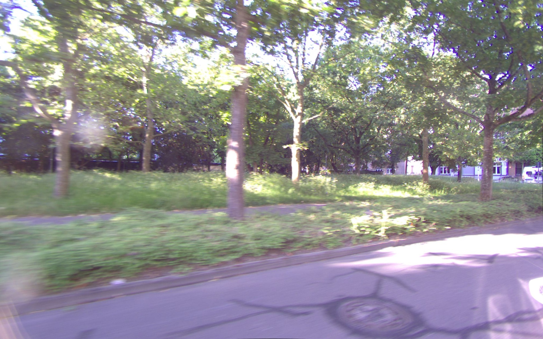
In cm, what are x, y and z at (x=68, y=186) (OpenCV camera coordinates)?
(-742, 53, 1006)

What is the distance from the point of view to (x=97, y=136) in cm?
1405

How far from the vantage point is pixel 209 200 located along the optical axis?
10059 millimetres

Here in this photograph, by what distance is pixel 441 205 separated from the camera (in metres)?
8.38

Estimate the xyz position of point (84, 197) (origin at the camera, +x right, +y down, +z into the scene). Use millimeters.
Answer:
(-5865, 774, 8617)

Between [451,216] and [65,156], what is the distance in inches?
488

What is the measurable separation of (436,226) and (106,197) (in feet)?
32.2

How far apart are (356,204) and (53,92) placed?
1874 cm

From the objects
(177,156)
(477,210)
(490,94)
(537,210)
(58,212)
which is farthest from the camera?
(177,156)

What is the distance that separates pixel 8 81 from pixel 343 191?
21482 millimetres

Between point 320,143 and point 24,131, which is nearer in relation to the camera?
point 24,131

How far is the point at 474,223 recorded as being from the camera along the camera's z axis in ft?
28.0

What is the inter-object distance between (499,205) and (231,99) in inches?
393

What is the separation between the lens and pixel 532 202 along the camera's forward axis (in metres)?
11.0

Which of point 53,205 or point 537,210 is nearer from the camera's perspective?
point 53,205

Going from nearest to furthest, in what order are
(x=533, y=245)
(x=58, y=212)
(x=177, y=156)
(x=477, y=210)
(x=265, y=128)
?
(x=533, y=245), (x=58, y=212), (x=477, y=210), (x=265, y=128), (x=177, y=156)

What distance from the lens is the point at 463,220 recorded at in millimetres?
8571

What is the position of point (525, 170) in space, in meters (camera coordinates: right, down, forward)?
(30.07, -0.14, 33.19)

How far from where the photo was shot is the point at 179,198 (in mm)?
9731

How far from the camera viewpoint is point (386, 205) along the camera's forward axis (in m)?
8.06

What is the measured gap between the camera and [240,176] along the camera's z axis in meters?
6.12

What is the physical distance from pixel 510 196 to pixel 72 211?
15811mm

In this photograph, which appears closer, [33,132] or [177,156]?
[33,132]
